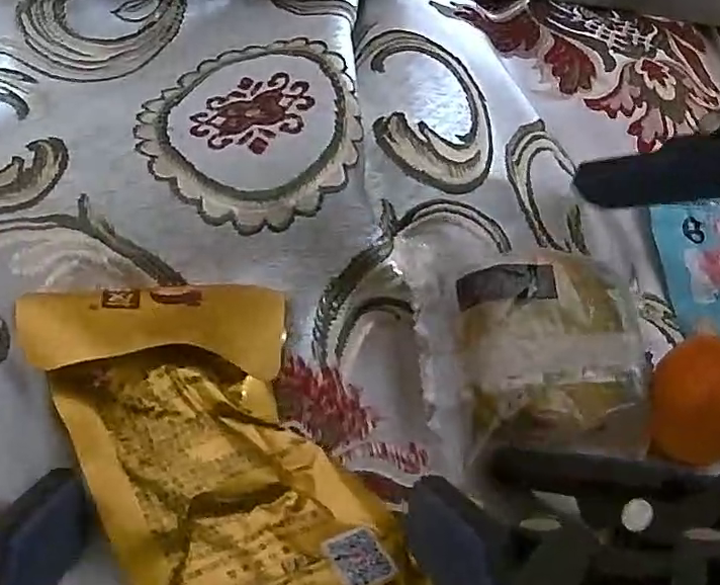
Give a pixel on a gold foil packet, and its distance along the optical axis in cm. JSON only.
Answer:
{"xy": [232, 477], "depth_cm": 14.9}

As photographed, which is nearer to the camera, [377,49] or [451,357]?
[451,357]

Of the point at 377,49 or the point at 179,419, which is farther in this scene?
the point at 377,49

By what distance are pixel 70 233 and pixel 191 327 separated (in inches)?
1.56

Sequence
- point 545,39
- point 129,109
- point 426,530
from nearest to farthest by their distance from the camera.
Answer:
point 426,530 → point 129,109 → point 545,39

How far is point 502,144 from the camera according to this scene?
22.8 centimetres

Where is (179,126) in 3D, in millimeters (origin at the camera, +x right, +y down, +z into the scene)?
(-49, -47, 201)

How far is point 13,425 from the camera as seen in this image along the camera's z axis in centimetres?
14.3

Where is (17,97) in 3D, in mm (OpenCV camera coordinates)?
(-105, -62, 210)

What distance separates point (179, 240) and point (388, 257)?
5.3 centimetres

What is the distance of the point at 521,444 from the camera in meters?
0.182

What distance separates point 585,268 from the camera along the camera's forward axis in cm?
20.7

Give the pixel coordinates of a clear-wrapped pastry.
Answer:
(550, 375)

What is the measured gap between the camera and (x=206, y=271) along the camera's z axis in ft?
0.581

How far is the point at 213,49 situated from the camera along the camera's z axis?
0.235 meters

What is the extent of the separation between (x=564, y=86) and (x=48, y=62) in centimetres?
18.4

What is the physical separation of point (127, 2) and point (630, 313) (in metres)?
0.196

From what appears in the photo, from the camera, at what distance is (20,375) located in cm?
15.1

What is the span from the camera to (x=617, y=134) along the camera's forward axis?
26.9 centimetres
